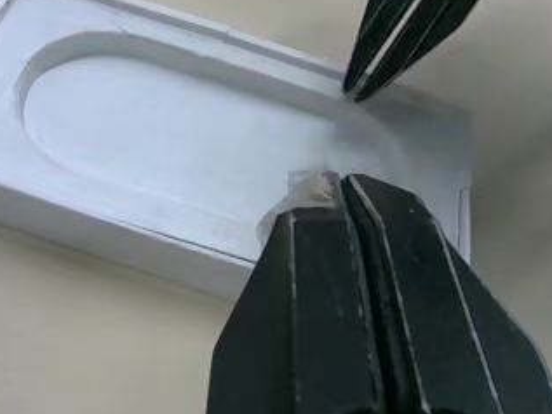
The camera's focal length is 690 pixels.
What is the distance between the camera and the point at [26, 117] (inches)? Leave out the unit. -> 8
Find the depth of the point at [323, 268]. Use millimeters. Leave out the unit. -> 70
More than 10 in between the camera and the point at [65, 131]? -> no
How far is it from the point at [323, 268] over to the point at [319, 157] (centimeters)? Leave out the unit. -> 16
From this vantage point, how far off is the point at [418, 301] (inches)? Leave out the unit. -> 3
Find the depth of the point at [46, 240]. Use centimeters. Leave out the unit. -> 19
